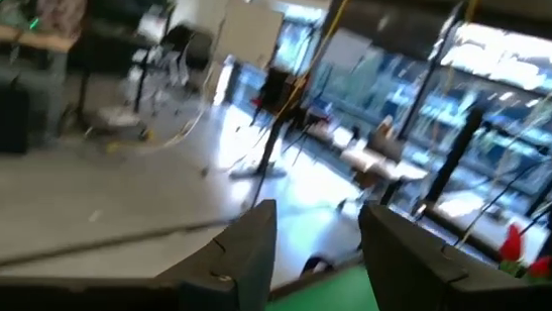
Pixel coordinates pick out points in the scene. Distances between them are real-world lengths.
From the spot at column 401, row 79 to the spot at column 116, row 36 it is 2.91 m.
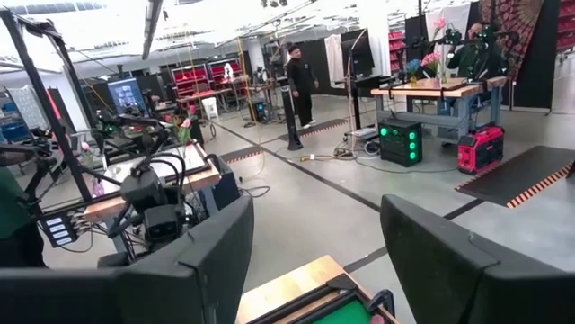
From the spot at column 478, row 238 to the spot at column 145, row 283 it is 0.07 m.
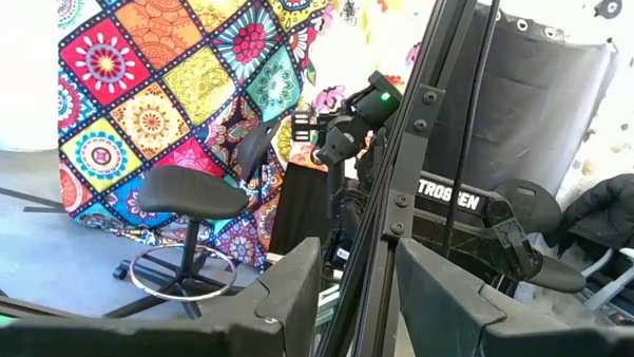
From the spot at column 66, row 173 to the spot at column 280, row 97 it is 1.34 m.
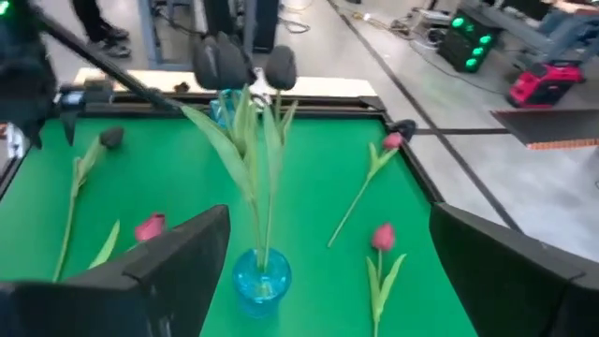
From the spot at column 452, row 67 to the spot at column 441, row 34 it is 0.62 m.
